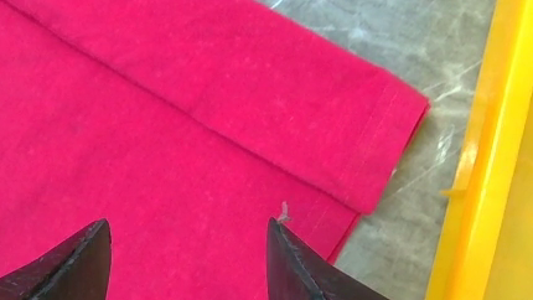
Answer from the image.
From the camera's view, relative to the yellow tray at pixel [513, 247], the cloth at pixel [21, 76] is on the left.
The way the cloth at pixel [21, 76] must go, vertically in the frame, to land at the yellow tray at pixel [513, 247] is down.
